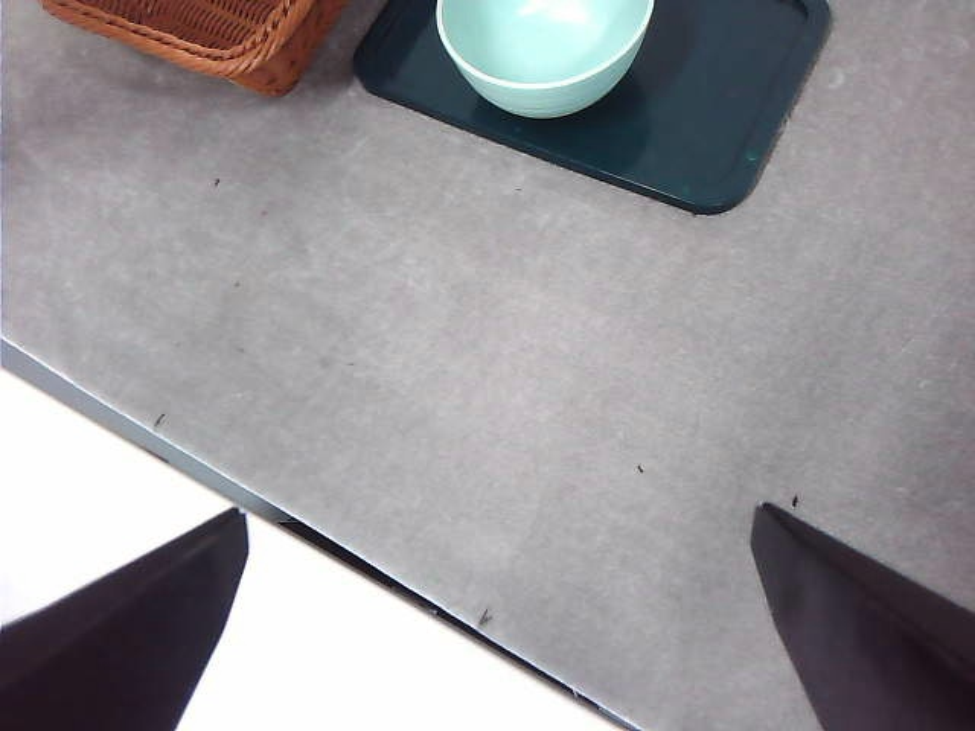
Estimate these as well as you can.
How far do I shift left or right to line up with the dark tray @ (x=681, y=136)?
From here, 10.6 cm to the right.

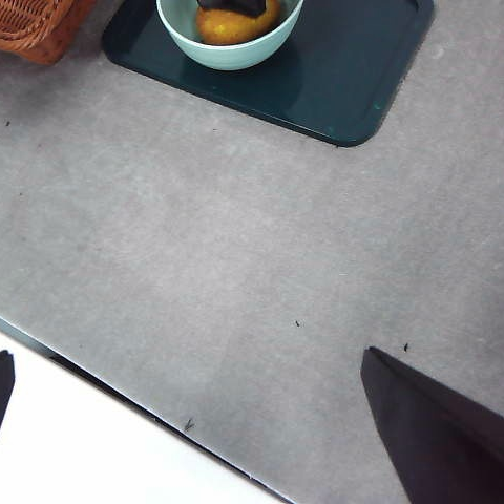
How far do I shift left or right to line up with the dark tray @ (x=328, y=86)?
From here, 11.8 cm to the right.

